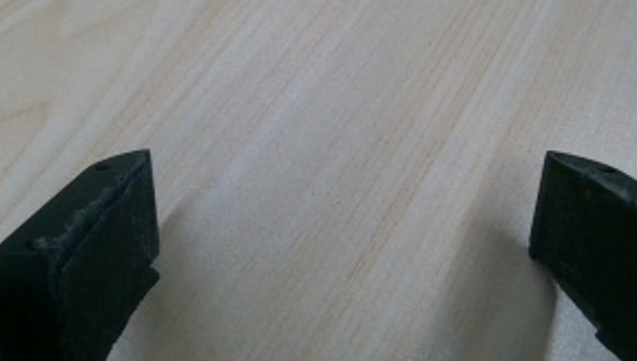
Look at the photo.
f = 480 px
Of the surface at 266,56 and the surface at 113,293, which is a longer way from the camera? surface at 266,56
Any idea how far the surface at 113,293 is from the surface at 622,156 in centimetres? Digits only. 11.6
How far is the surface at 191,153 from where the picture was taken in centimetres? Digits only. 11.4
